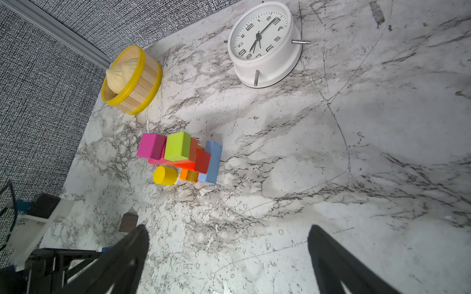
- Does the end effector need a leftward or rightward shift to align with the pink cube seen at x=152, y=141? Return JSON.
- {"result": "left"}
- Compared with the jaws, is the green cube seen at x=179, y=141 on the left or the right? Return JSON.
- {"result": "left"}
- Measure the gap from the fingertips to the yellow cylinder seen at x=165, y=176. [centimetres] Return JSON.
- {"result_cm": 22}
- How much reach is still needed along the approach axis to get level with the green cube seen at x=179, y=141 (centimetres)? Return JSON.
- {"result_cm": 12}
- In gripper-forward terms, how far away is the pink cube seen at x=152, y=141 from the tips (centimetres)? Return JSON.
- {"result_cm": 12}
